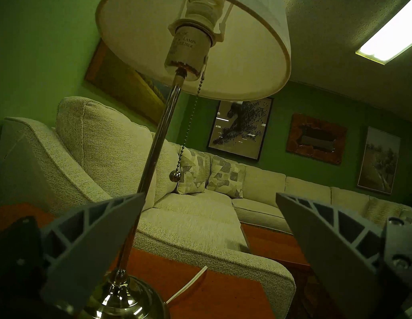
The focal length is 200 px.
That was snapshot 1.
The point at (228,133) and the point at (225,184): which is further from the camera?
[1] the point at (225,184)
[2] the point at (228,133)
[2]
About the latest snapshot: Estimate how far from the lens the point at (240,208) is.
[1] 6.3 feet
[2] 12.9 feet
[1]
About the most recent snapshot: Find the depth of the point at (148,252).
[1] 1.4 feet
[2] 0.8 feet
[1]
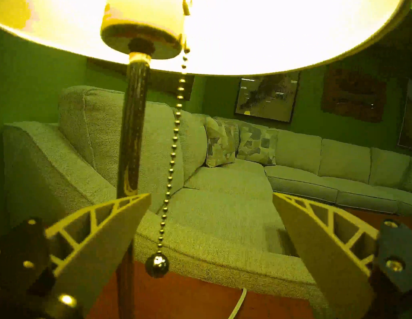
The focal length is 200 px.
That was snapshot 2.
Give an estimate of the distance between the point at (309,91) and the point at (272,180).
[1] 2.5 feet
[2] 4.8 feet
[2]
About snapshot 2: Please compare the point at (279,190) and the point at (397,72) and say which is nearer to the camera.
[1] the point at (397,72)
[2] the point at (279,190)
[2]
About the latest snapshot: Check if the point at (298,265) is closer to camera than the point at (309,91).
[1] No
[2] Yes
[2]
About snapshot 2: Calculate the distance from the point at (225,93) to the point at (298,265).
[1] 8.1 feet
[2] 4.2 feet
[1]
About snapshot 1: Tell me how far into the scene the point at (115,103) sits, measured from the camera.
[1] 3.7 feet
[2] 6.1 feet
[1]
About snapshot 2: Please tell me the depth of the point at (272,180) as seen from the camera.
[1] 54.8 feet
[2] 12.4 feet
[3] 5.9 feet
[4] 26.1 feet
[3]
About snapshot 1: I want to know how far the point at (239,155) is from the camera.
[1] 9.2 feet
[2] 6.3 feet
[1]
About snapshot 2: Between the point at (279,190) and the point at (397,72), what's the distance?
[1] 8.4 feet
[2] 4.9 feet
[1]
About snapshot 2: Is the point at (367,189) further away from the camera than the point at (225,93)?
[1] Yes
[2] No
[2]
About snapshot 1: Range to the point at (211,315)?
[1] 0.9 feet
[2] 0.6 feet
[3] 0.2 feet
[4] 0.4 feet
[1]
